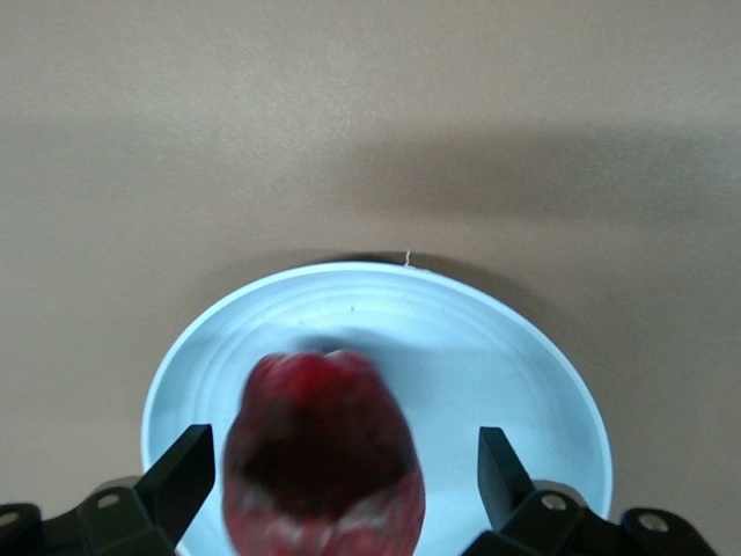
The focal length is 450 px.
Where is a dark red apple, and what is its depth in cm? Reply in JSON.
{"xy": [323, 453], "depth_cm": 13.6}
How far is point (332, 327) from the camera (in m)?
0.189
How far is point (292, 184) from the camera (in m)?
0.182
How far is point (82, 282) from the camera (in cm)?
20.6
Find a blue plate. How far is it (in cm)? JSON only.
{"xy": [486, 346], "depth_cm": 17.8}
